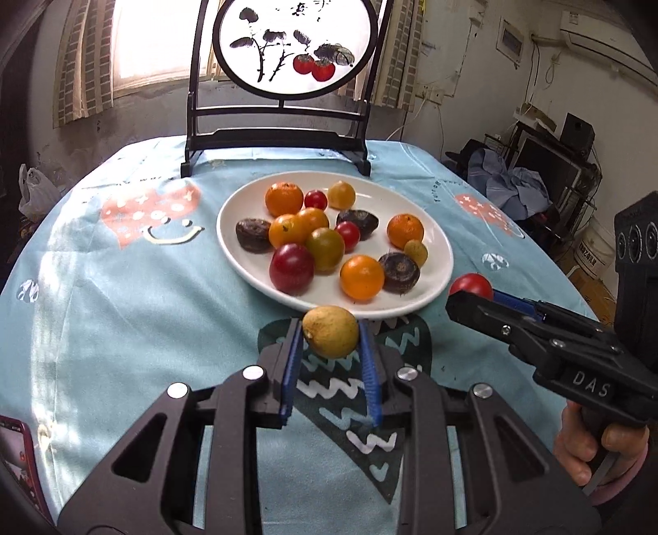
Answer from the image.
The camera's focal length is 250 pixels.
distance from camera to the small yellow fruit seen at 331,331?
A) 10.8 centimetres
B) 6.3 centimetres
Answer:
A) 10.8 centimetres
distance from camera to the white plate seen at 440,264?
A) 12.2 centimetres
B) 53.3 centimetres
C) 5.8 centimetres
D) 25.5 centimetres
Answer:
D) 25.5 centimetres
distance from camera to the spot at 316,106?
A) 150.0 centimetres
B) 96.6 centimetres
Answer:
B) 96.6 centimetres
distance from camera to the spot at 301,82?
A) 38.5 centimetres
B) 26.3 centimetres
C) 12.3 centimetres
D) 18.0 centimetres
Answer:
A) 38.5 centimetres
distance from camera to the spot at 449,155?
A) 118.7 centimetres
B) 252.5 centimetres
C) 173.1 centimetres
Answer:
A) 118.7 centimetres
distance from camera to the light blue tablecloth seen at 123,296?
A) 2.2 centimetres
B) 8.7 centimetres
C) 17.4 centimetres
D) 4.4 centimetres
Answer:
C) 17.4 centimetres
